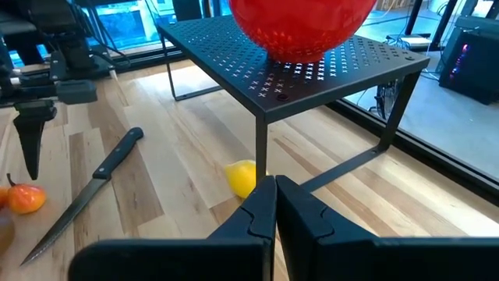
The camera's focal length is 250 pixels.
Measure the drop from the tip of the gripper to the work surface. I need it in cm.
15.3 cm

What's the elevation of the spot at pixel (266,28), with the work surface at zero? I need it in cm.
17.8 cm

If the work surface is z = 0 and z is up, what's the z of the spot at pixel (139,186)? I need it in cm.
0.0 cm

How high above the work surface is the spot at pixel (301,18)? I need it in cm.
18.9 cm

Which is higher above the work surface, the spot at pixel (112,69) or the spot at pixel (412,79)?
the spot at pixel (412,79)

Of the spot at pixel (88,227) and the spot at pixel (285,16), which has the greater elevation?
the spot at pixel (285,16)

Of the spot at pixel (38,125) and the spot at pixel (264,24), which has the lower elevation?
the spot at pixel (38,125)

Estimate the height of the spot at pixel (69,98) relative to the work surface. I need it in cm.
11.6 cm

